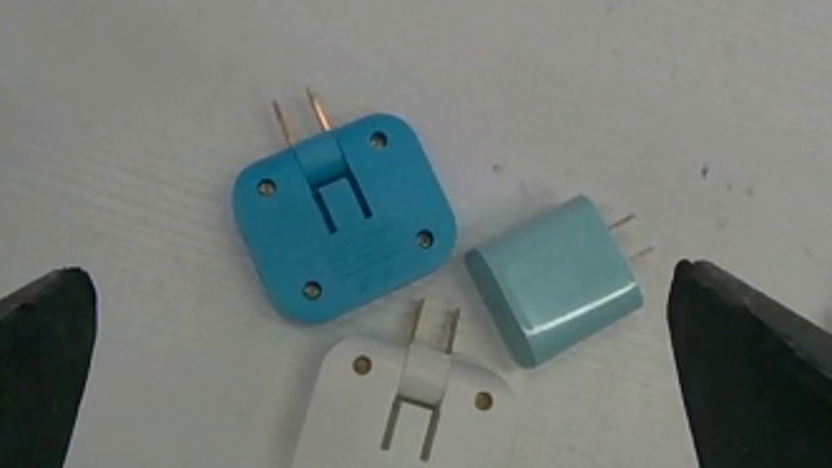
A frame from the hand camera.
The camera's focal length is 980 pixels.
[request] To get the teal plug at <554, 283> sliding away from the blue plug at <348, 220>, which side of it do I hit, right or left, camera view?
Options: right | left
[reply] left
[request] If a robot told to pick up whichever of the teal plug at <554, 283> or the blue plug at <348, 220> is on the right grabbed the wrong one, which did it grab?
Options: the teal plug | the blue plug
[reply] the blue plug
